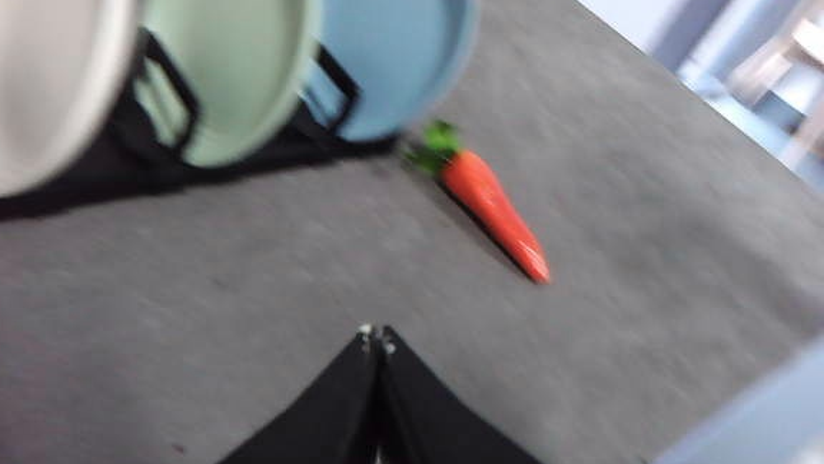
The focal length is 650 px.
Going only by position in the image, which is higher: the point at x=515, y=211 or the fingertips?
the point at x=515, y=211
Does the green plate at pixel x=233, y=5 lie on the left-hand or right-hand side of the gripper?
left
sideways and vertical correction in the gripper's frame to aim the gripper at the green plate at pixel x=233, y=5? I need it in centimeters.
left: 11.2 / up: 4.9
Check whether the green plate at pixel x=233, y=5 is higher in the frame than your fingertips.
yes
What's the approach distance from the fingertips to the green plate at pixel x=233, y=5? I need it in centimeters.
42.1
